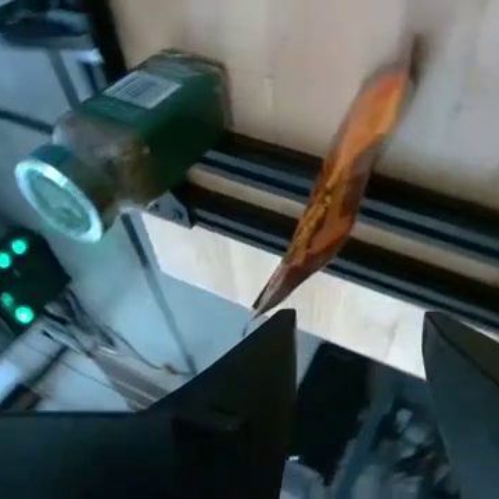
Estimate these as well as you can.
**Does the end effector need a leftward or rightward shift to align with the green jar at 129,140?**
left

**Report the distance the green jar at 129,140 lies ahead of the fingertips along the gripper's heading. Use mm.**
100

